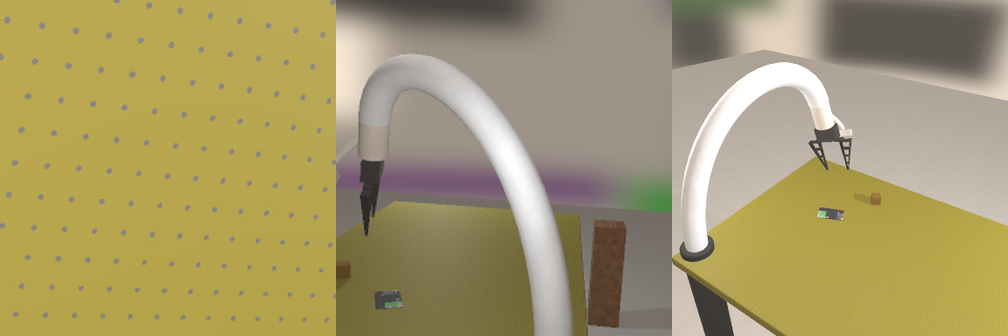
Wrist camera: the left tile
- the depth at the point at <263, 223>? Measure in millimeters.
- It's 318 millimeters away.
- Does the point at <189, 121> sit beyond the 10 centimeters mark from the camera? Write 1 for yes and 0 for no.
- 1
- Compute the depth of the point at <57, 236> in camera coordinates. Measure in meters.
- Looks like 0.279 meters.
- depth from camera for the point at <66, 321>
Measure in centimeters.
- The depth is 29.4 centimeters.
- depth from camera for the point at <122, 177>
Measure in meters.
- Approximately 0.282 meters.
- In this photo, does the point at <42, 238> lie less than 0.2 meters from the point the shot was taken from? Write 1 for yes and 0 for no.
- 0
